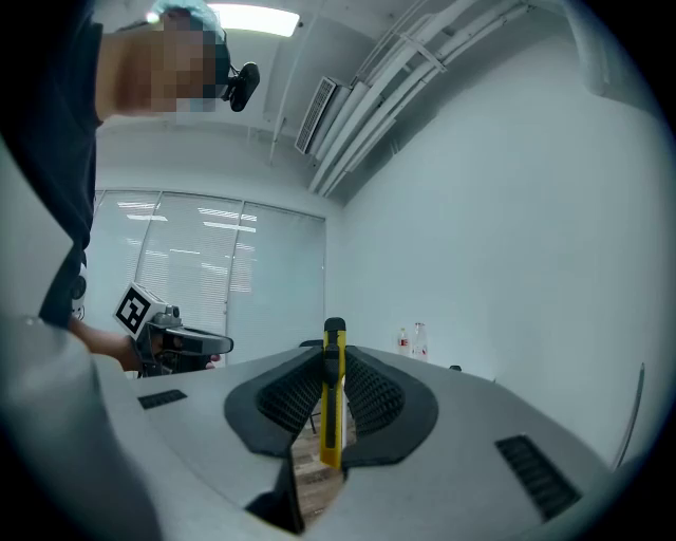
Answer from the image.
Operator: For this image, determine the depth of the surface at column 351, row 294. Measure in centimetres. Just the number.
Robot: 191.9
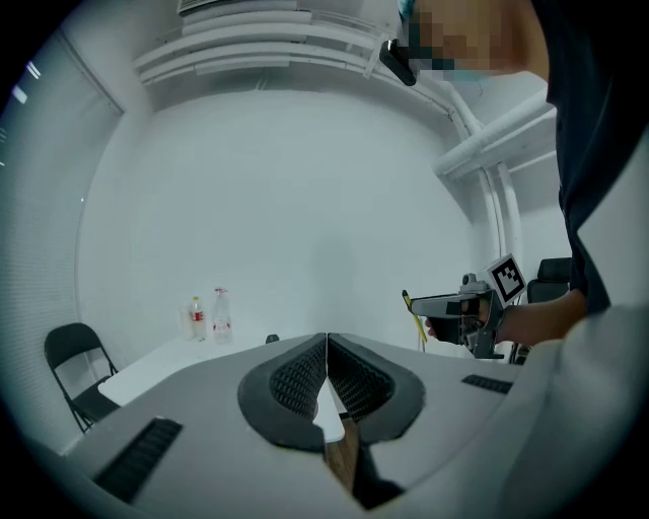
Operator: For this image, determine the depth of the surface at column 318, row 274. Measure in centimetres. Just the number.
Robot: 87.3
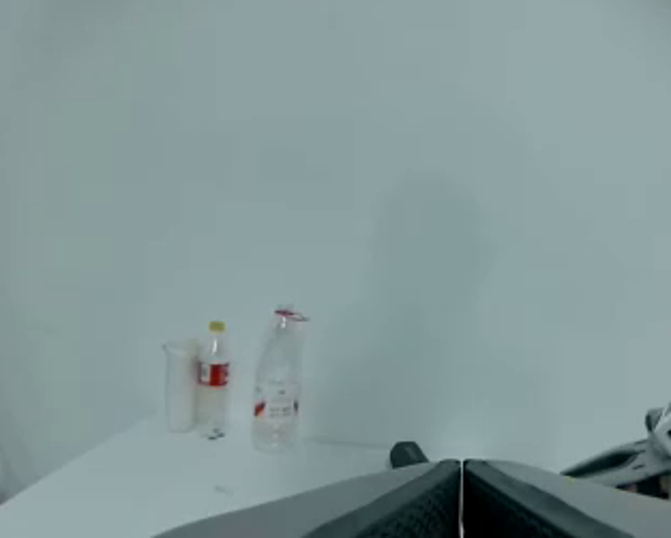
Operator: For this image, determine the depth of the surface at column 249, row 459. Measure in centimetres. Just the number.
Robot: 60.3
